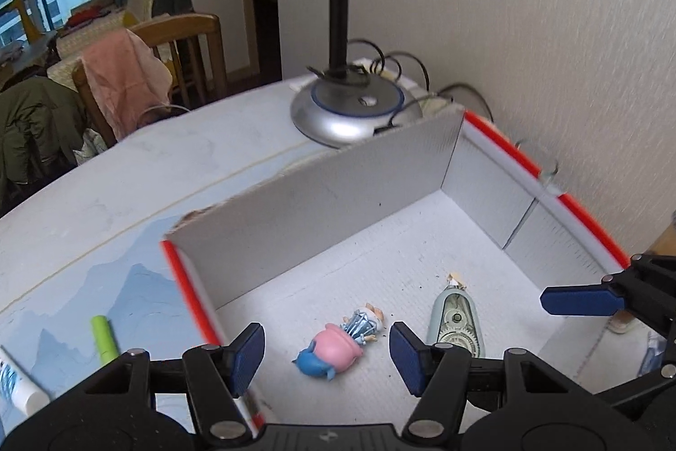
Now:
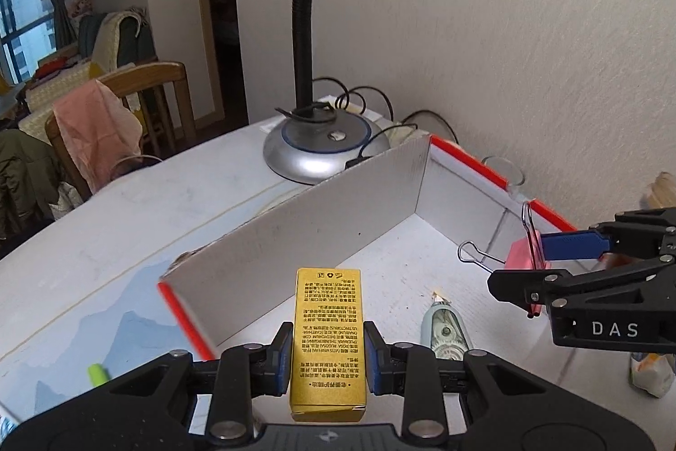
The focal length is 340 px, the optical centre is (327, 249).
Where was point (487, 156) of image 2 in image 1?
[521, 139]
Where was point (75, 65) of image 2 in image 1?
[108, 14]
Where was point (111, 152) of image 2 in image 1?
[139, 100]
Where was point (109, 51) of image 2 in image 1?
[144, 1]
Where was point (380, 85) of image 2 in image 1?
[418, 52]
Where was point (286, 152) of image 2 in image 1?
[313, 113]
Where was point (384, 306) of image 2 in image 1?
[397, 282]
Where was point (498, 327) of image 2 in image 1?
[510, 318]
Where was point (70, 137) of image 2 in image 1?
[98, 85]
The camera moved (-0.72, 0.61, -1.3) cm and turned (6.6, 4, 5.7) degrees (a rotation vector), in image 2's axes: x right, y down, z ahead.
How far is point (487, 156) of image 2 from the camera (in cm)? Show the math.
Same point in image 1: (521, 139)
Lens distortion: too large to triangulate
Depth by eye ≈ 52.0 cm
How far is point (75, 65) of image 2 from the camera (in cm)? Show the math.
Same point in image 1: (108, 14)
Lens distortion: too large to triangulate
Depth by eye ≈ 169.0 cm
